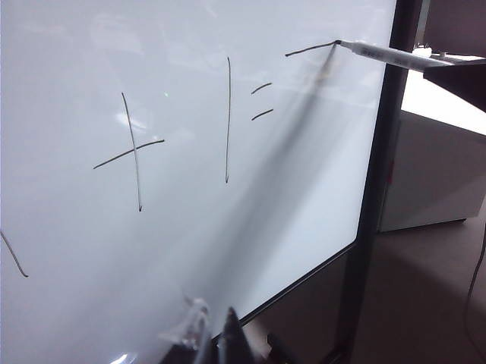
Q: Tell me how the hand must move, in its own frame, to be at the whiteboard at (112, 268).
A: Left: 11.8 cm; down: 14.3 cm; forward: 17.3 cm
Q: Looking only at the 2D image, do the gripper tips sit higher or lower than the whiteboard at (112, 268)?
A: Lower
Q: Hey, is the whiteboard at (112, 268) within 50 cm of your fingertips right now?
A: Yes
